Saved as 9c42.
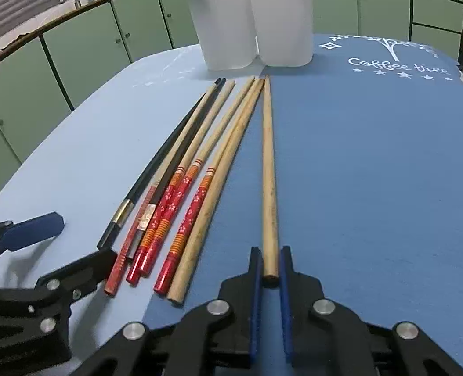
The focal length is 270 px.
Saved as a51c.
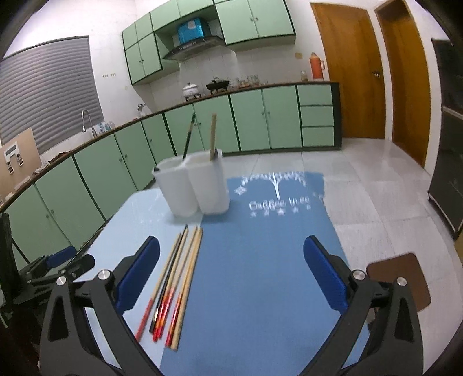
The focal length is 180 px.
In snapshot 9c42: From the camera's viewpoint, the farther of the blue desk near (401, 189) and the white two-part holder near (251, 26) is the white two-part holder.
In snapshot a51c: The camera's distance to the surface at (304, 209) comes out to 336 mm.
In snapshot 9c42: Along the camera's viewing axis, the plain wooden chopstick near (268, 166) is 171 mm out.
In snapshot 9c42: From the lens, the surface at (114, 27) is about 1325 mm away.
